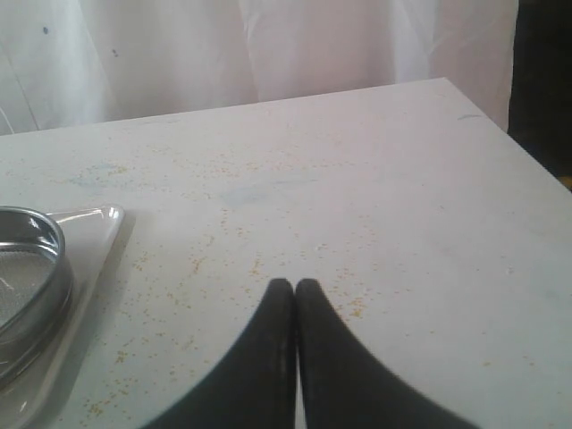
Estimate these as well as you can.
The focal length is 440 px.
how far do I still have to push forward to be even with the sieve 246 millimetres
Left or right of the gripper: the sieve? left
